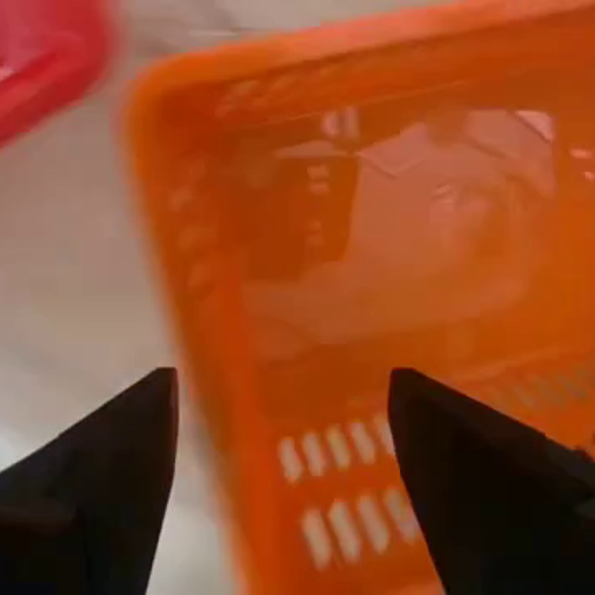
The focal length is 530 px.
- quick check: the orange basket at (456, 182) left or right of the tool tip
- Right
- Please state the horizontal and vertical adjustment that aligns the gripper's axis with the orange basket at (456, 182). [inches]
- Right 1.8 inches, up 1.4 inches
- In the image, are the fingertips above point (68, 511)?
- Yes
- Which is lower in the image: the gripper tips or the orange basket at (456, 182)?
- The gripper tips
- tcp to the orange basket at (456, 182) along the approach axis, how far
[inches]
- Approx. 1.7 inches
